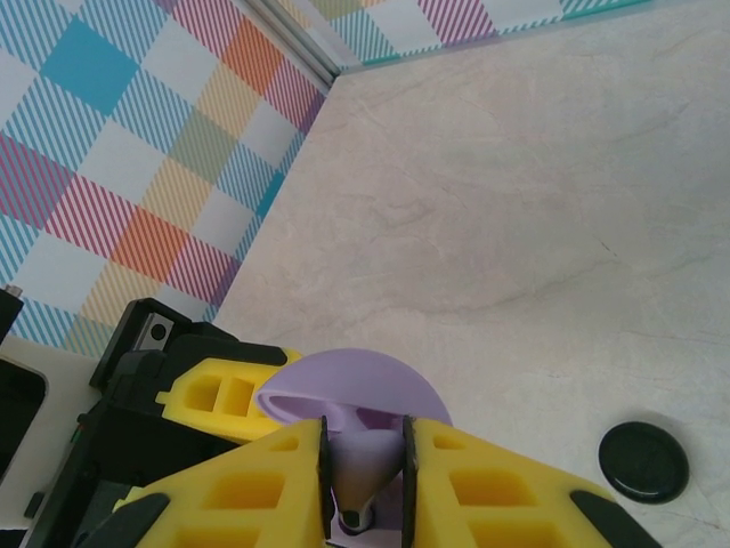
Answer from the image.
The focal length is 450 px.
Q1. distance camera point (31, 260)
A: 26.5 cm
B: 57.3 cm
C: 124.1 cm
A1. B: 57.3 cm

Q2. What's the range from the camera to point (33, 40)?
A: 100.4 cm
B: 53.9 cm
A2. B: 53.9 cm

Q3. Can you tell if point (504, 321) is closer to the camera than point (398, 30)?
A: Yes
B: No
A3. A: Yes

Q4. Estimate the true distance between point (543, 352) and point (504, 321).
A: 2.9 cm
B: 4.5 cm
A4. B: 4.5 cm

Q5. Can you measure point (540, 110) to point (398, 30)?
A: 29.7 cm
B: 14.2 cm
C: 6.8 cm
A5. A: 29.7 cm

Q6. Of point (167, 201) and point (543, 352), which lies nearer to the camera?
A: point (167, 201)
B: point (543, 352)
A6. B: point (543, 352)

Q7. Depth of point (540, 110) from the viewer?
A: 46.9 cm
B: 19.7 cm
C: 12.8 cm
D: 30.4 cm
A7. A: 46.9 cm

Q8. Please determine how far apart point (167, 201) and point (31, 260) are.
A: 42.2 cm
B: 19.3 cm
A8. B: 19.3 cm

